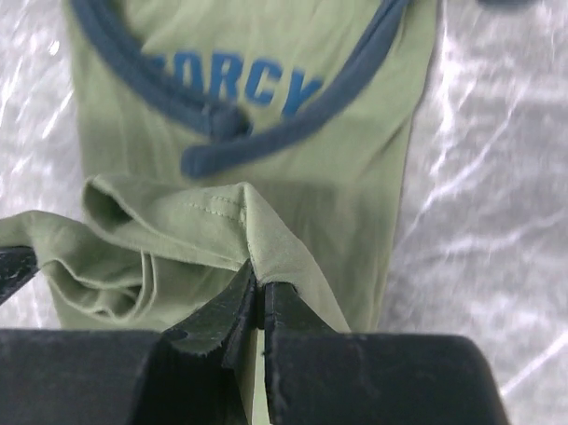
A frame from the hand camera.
- Tell me whether the navy strap at (x=218, y=120) needs to go down or up in the image to reach the green cloth at (x=164, y=238).
- down
- Does steering the gripper right carry it toward the green cloth at (x=164, y=238)? Answer yes or no.
- no
- Would the navy strap at (x=218, y=120) need to move right or left in this photo to end up aligned with the gripper?
- right
